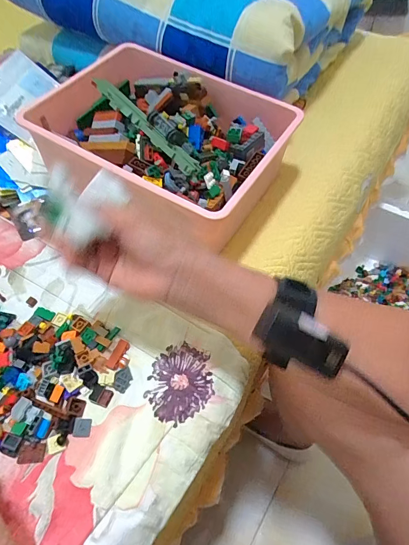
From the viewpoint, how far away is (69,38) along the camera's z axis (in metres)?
0.655

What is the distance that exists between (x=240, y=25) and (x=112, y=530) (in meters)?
0.608

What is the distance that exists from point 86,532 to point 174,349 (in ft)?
0.578

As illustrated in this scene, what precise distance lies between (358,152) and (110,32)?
458 mm

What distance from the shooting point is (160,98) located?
1.789 ft

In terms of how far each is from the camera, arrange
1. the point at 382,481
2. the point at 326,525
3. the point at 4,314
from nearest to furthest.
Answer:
the point at 382,481
the point at 4,314
the point at 326,525

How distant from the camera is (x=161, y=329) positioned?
41.2 centimetres

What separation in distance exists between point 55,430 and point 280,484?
1.750ft

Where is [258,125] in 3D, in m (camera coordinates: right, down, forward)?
(0.071, -0.195, 0.493)

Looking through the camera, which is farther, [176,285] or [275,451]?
[275,451]

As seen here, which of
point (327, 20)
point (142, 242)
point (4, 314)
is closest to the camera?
point (142, 242)

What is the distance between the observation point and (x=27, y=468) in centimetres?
34.4

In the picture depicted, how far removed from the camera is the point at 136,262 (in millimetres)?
314

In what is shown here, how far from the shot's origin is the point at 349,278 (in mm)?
986

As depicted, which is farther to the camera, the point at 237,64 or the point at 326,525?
the point at 326,525

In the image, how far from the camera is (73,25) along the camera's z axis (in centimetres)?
63.1

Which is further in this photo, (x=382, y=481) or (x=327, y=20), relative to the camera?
(x=327, y=20)

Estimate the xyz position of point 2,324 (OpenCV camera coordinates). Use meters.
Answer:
(-0.233, 0.060, 0.429)

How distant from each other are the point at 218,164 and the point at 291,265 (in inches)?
6.49

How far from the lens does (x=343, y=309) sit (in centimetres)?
32.2

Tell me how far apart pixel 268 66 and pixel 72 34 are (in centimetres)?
36.9

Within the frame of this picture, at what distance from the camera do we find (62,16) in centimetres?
63.0

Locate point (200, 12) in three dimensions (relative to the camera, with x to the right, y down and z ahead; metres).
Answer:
(-0.006, -0.406, 0.580)
